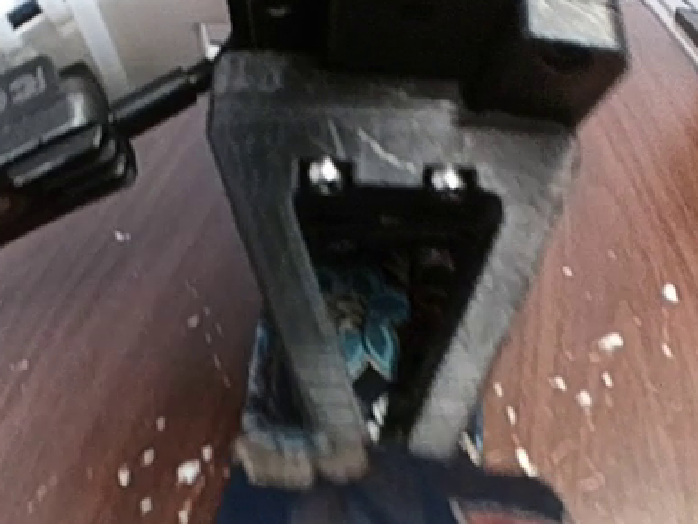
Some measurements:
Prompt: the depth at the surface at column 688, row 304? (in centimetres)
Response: 16.2 centimetres

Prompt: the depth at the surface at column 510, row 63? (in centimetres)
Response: 8.9 centimetres

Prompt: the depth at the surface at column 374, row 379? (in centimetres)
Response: 12.6 centimetres

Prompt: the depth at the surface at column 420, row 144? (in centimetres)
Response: 10.1 centimetres

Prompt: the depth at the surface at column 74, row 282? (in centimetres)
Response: 18.2 centimetres

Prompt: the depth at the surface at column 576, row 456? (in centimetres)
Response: 12.5 centimetres

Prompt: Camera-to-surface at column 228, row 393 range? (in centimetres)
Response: 14.3 centimetres

